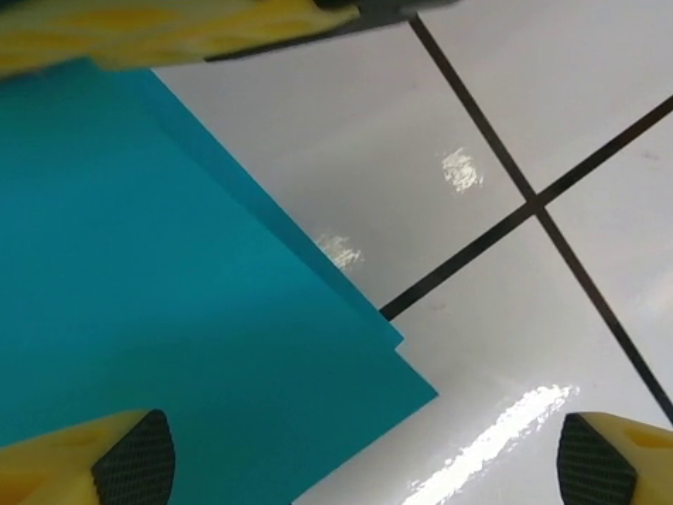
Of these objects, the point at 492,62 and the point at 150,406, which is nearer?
the point at 150,406

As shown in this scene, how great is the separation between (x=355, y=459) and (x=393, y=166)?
7.5 centimetres

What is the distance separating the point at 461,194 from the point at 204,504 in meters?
0.10

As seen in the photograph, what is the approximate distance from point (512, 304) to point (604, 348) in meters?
0.03

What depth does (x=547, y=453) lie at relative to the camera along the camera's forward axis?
14.9 centimetres

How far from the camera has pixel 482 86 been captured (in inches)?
6.10

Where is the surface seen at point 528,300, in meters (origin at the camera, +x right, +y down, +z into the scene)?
(0.053, 0.013, 0.152)

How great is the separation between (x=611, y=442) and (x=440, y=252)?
0.08 meters

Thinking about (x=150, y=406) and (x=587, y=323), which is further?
(x=587, y=323)

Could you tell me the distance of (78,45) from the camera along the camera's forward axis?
67 mm

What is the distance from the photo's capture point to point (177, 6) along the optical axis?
0.06 metres

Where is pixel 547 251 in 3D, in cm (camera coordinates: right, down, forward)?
(5.9, 0.0, 15.4)

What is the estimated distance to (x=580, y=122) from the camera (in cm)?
16.0

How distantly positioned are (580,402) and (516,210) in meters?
0.06

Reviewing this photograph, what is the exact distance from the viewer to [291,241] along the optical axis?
5.58 inches

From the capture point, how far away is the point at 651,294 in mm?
159

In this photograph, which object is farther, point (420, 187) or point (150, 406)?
point (420, 187)

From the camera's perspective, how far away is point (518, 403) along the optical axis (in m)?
0.15

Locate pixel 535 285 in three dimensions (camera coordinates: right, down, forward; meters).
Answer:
(0.055, 0.009, 0.153)

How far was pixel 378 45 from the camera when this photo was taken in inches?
5.91
